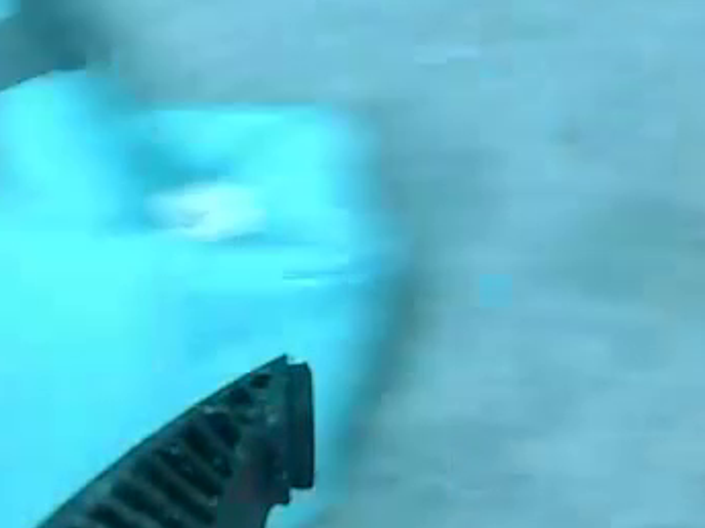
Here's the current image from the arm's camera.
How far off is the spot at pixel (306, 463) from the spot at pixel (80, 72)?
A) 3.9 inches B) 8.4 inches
A
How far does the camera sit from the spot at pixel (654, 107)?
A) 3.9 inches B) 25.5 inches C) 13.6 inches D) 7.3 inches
D
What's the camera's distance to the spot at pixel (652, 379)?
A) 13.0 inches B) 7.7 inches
B
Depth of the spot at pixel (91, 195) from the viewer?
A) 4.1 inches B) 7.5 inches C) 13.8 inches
B
